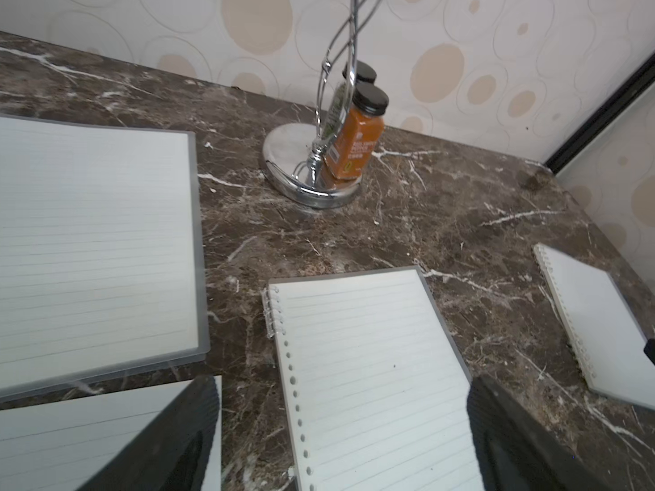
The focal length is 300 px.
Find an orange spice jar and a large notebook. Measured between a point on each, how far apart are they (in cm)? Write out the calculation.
Orange spice jar: pixel (349, 154), depth ≈ 36.5 cm
Large notebook: pixel (375, 378), depth ≈ 27.5 cm
Offset in the image plane ≈ 21.2 cm
Depth offset = 36.5 - 27.5 = 9.0 cm
Straight-line distance = √(offset in the image plane² + depth offset²) = √(21.2² + 9.0²) = 23.0 cm
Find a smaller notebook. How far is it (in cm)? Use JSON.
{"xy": [605, 333], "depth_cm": 41.2}
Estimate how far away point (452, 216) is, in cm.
47.3
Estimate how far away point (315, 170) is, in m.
0.391
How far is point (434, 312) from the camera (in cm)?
33.9
